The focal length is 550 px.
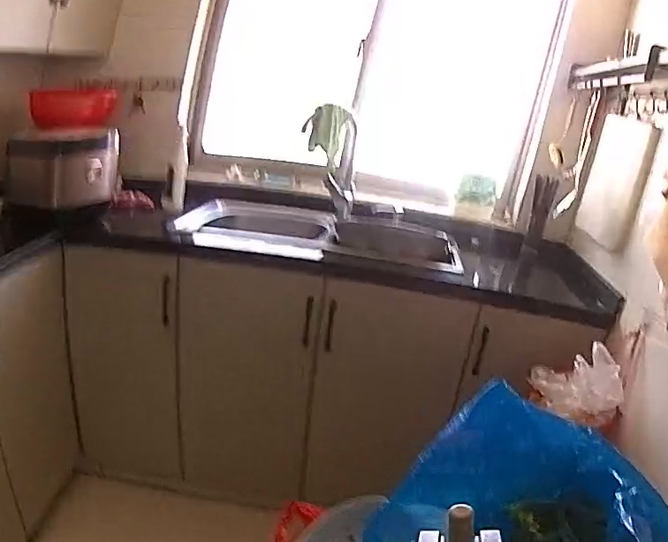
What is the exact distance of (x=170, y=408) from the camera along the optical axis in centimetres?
142.2

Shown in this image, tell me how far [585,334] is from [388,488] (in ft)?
2.243

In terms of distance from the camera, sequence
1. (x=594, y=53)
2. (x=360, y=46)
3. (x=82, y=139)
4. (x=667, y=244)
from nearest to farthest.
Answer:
(x=667, y=244)
(x=82, y=139)
(x=594, y=53)
(x=360, y=46)

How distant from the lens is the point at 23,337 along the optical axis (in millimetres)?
1178

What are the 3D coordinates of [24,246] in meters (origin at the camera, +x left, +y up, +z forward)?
(0.745, 0.104, 1.156)

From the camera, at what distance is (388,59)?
1.715 metres

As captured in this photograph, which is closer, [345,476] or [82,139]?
[82,139]

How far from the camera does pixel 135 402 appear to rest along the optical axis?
1434mm

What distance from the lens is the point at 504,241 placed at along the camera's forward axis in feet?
5.520

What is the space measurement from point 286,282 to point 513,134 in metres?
0.946

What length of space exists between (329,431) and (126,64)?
1402 mm

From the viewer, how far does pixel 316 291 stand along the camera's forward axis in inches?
50.23

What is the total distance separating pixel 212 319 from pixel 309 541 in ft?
2.312

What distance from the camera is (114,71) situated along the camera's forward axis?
5.630ft

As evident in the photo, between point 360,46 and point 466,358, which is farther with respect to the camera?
point 360,46

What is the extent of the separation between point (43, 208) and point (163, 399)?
0.612 meters

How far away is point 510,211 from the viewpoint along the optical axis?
172.7cm

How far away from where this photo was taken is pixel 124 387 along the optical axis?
56.04 inches

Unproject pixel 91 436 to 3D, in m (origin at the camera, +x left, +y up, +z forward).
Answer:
(0.762, -0.445, 1.493)

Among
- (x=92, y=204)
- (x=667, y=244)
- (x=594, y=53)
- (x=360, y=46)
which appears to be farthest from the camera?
(x=360, y=46)

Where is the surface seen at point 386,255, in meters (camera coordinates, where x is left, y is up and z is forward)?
(-0.129, 0.038, 1.356)

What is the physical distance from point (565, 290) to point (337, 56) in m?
1.067

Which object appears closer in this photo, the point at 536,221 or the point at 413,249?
the point at 413,249
